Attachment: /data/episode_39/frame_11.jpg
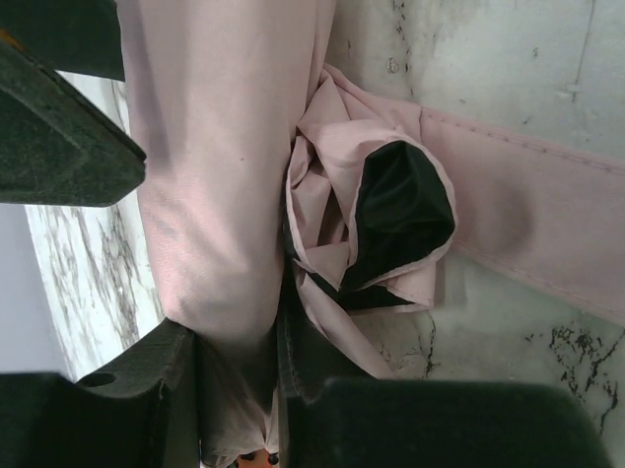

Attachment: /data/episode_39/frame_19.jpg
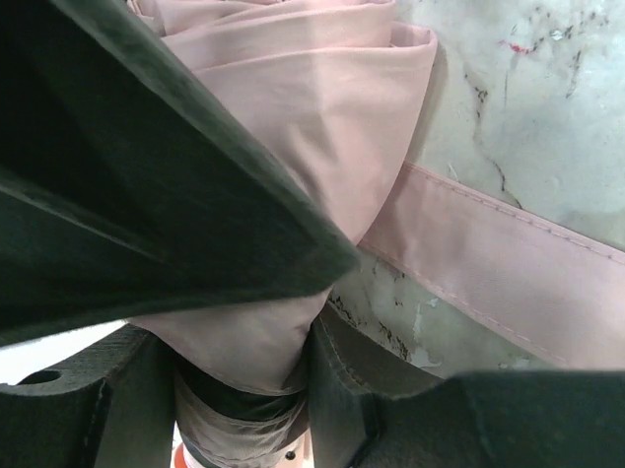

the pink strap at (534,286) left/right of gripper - Right.
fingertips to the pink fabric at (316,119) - 7.6cm.
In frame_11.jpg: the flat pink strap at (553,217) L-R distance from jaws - Right: 6.7cm.
